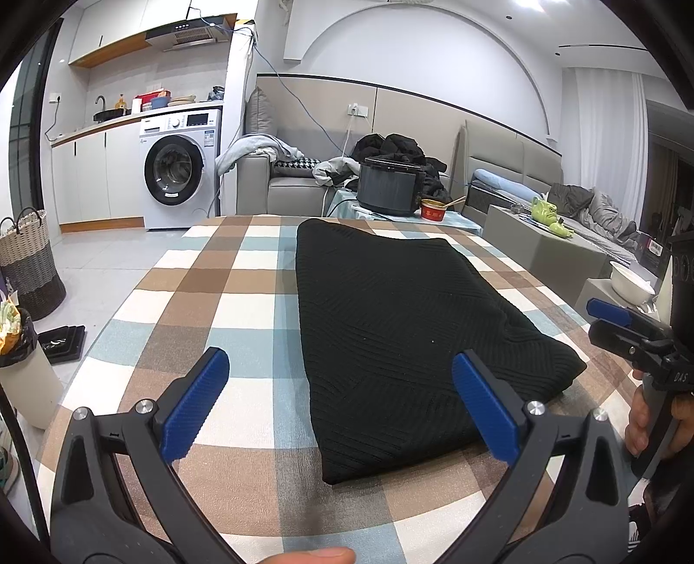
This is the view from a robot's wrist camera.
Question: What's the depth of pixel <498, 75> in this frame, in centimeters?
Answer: 217 centimeters

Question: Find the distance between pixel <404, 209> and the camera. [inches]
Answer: 40 inches

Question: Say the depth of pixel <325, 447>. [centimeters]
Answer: 14 centimeters

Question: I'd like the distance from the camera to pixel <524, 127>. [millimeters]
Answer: 2496 millimeters

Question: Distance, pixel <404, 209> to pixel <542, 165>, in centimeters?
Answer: 324 centimeters

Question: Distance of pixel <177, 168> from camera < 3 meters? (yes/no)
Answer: yes

